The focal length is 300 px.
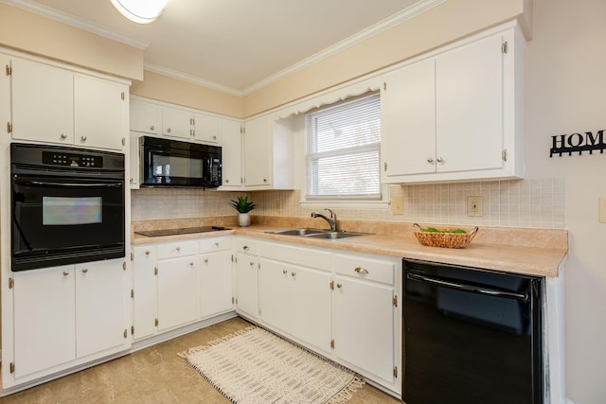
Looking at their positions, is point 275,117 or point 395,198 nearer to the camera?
point 395,198

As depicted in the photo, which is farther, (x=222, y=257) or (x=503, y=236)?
(x=222, y=257)

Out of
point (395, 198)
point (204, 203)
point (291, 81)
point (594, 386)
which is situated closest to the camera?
point (594, 386)

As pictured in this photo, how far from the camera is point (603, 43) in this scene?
1591 mm

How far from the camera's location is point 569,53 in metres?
1.69

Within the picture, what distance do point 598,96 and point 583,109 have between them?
0.26ft

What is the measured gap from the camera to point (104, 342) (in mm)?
2234

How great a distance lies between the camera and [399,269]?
5.70 ft

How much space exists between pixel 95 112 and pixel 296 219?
6.48 feet

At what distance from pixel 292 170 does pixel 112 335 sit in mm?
2163

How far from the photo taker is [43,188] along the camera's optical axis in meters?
1.96

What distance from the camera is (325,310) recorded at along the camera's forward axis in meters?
2.16

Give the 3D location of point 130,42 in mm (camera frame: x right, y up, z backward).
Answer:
(-1332, 1233, -2328)

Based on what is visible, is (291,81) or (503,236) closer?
(503,236)

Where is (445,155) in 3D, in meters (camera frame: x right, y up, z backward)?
(0.87, 0.28, -1.85)

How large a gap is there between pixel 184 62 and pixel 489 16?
241 cm

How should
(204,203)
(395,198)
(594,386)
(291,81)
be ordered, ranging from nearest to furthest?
(594,386) → (395,198) → (291,81) → (204,203)

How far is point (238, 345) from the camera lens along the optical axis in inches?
98.0

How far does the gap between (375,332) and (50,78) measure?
269 centimetres

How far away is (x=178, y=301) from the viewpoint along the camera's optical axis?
265 centimetres

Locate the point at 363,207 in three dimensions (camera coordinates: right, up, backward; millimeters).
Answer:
(533, -50, -2678)

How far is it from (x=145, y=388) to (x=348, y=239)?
1.66 meters

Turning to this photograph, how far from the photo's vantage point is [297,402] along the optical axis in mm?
1813
